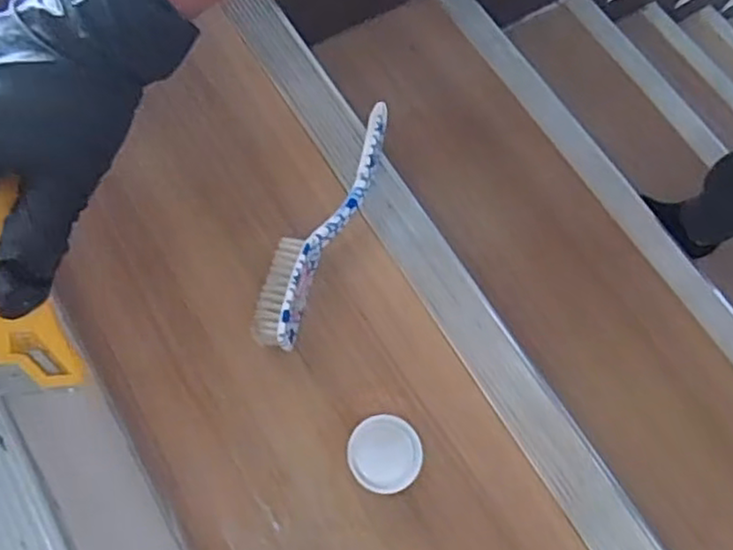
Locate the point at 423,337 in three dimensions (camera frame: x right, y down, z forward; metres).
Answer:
(0.040, 0.044, 0.498)

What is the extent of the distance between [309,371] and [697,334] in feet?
1.523

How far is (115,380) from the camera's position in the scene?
1.526ft

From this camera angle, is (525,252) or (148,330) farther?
(525,252)

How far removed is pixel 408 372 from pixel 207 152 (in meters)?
0.227

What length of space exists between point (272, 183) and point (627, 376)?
434 millimetres

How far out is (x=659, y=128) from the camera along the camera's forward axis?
115.8 centimetres

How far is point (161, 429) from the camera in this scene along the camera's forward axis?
1.524ft

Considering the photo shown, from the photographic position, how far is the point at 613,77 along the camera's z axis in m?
1.125

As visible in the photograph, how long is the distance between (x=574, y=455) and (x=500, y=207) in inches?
13.61

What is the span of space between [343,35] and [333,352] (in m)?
0.441

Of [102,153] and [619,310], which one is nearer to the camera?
[102,153]

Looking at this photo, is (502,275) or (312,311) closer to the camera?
(312,311)

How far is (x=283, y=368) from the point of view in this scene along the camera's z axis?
48.7cm

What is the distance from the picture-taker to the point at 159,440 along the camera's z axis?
1.517 ft

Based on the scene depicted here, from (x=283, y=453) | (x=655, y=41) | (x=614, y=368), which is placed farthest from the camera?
(x=655, y=41)

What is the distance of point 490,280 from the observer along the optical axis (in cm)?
75.8

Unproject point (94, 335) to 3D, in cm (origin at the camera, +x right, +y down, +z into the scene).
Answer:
(-19.1, 4.1, 46.7)

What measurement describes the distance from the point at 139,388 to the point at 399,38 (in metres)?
0.507

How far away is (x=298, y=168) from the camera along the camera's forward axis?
533 mm

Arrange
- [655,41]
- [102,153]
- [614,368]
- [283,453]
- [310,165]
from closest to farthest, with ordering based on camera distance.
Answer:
[102,153], [283,453], [310,165], [614,368], [655,41]

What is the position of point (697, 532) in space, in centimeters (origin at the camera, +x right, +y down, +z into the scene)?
(31.7, 24.6, 69.2)

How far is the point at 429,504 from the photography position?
1.551ft
